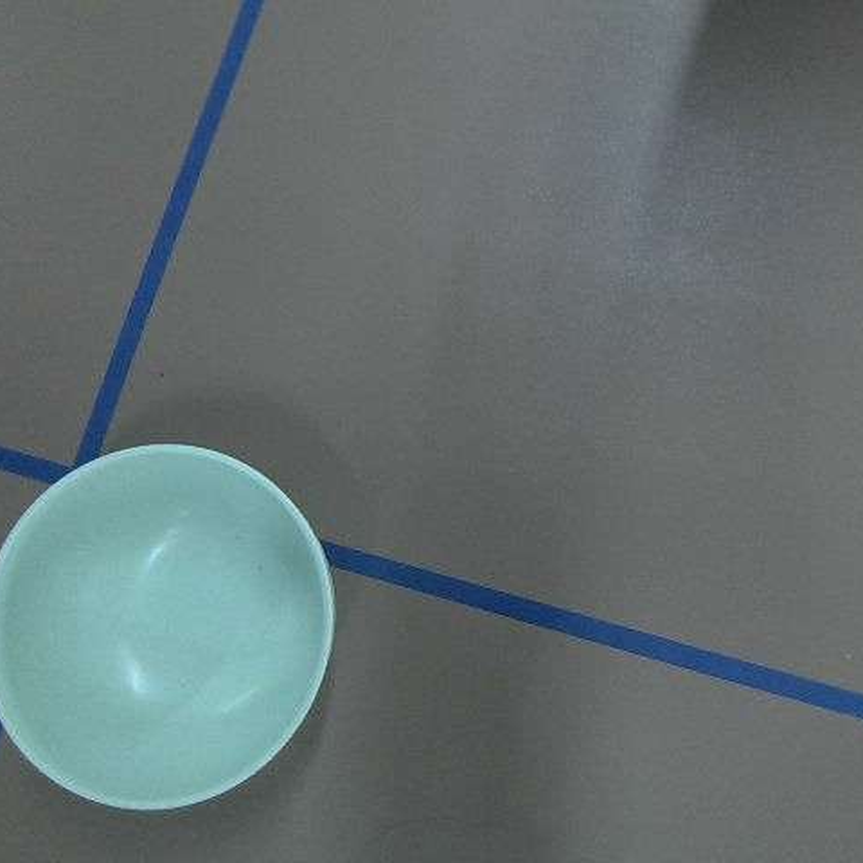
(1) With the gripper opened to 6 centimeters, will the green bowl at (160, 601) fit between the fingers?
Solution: no
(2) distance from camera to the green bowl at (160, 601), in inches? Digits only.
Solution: 14.1
